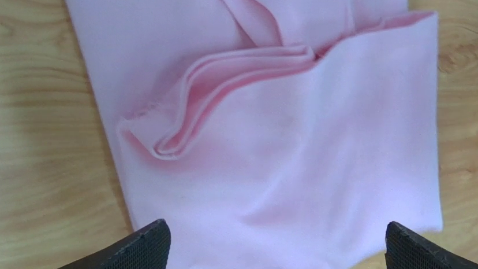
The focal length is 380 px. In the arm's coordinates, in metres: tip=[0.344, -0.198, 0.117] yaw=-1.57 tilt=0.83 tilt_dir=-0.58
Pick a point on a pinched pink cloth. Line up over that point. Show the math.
Pinched pink cloth: at (264, 67)
Going straight down, the gripper lands at: (190, 180)
Gap right in the image ~ 0.046 m
Gap up in the image ~ 0.070 m
Image right, in the arm's axes = (cos(yaw), sin(yaw)) = (cos(-1.57), sin(-1.57)) = (0.001, -1.000)
Image up, in the arm's axes = (-sin(yaw), cos(yaw)) = (1.000, 0.001)
Move = gap right * image right + gap up * image up = 0.046 * (0.001, -1.000) + 0.070 * (1.000, 0.001) = (0.070, -0.046) m
Target = tip + move = (0.344, -0.198) + (0.070, -0.046) = (0.414, -0.244) m
Distance to move = sqrt(0.070**2 + (-0.046)**2) = 0.084 m
Lined up before moving (within 0.02 m)? 0.084 >= 0.02, so no
